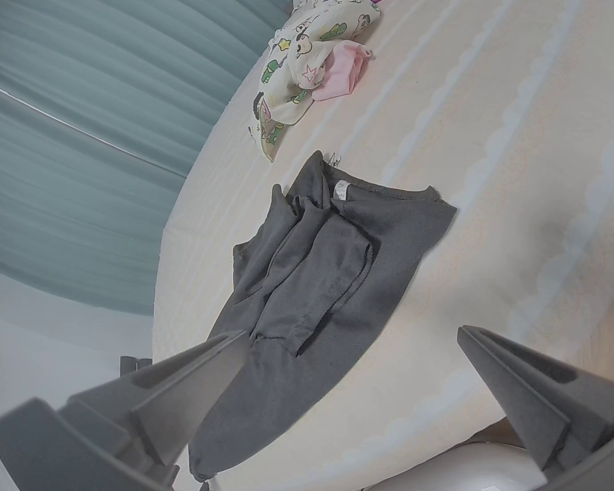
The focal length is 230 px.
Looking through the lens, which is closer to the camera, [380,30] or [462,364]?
[462,364]

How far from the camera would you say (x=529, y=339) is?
3.42 inches

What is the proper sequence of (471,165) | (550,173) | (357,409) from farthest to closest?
(357,409) → (471,165) → (550,173)

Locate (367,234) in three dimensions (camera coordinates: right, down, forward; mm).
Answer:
(49, -9, 182)

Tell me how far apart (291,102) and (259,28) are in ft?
4.77

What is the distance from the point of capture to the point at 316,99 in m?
0.32

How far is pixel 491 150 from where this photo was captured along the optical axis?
0.393 ft

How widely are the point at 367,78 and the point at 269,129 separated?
0.611 ft

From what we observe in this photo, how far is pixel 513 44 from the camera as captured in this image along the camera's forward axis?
4.07 inches

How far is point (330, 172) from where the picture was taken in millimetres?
248

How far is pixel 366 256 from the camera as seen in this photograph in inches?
6.75

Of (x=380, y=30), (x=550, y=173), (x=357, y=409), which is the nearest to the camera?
(x=550, y=173)

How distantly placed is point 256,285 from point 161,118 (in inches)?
63.23

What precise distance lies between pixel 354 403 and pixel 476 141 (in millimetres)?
225

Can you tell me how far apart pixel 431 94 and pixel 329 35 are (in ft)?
0.65

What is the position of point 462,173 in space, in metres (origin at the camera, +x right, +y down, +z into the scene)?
(0.112, -0.051, 0.136)

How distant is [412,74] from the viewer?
0.19 metres

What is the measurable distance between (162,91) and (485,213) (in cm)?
176.9

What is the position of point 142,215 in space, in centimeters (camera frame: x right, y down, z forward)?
(-135.2, -21.2, 168.5)

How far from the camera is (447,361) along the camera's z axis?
0.395ft

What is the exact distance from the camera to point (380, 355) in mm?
156

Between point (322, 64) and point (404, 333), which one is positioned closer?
point (404, 333)

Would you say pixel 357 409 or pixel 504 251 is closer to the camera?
pixel 504 251
